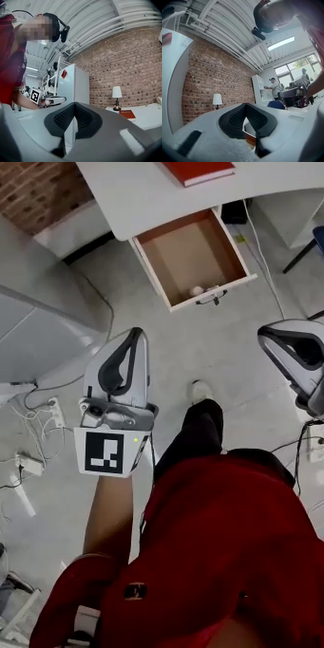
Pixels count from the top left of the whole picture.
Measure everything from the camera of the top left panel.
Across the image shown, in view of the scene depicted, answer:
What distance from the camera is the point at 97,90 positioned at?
41.92 inches

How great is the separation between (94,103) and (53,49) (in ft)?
7.877

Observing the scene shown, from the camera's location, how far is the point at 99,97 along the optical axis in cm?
100.5

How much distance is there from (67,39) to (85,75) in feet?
5.311

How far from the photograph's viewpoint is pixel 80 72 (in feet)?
2.965

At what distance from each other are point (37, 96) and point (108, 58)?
4.395 feet

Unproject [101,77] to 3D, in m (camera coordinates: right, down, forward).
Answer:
(0.466, -0.081, 1.063)

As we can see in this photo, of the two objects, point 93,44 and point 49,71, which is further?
point 49,71

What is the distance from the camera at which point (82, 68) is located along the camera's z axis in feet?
4.868

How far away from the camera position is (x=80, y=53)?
1.673 metres

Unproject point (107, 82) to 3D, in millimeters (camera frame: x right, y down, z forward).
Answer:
(557, 38, 960)

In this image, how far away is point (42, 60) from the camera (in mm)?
2355

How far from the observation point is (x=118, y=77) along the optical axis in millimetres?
821

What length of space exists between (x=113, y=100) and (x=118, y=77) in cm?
46.7

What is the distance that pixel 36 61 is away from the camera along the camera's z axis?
240.0 centimetres

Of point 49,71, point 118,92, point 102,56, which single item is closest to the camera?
point 118,92

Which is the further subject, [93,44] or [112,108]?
[93,44]
